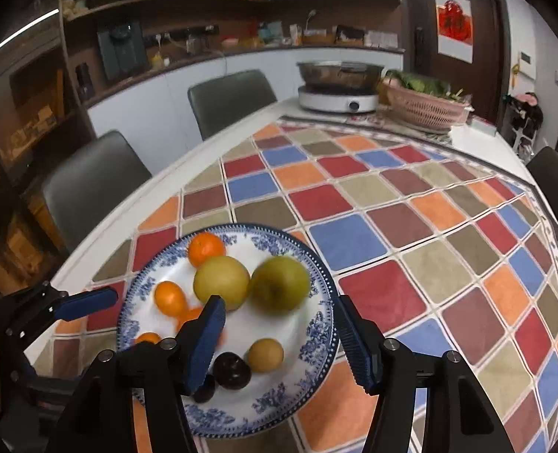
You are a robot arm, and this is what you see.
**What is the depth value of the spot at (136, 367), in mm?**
60 mm

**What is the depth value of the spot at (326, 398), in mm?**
131 mm

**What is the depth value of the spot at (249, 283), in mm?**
183 mm

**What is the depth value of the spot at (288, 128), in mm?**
512 mm

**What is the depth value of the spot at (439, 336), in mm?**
146 mm

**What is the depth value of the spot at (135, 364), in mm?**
61 mm

